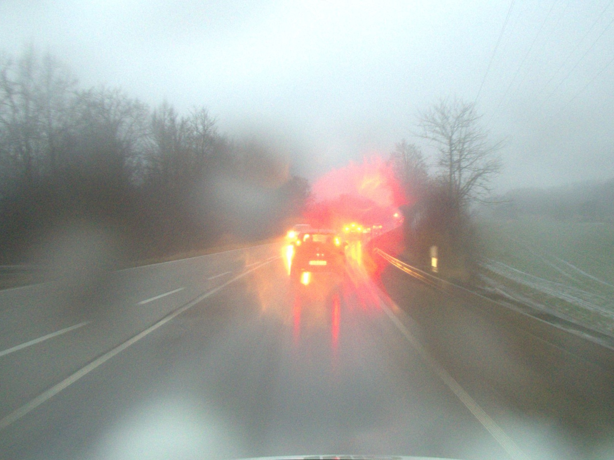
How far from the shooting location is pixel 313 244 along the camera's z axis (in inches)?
684

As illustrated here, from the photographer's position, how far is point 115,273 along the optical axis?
20.6 m

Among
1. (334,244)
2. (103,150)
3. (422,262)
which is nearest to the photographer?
(422,262)

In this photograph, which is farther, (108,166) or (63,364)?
(108,166)

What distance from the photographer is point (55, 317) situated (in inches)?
406

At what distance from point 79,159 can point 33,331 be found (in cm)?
2316

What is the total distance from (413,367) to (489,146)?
23.0 meters

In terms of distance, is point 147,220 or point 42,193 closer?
point 42,193

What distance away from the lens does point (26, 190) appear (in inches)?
990

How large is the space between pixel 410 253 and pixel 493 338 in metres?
4.94

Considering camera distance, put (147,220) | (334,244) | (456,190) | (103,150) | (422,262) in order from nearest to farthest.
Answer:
(422,262)
(334,244)
(456,190)
(103,150)
(147,220)

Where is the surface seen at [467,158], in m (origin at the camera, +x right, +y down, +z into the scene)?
(7.62, -3.24, 29.11)

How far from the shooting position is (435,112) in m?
30.3

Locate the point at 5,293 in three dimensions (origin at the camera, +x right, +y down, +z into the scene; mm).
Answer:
(-6912, 1391, 14367)

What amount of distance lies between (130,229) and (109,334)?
81.5 feet

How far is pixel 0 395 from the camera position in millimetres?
5713

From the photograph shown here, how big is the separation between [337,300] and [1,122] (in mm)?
28539

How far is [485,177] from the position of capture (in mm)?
28062

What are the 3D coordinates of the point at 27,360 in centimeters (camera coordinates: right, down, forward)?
(-320, 142, 717)

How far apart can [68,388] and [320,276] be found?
11.6m

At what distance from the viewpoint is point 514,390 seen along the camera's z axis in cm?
608

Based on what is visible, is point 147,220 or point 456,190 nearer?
point 456,190

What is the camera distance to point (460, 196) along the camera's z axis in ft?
95.6
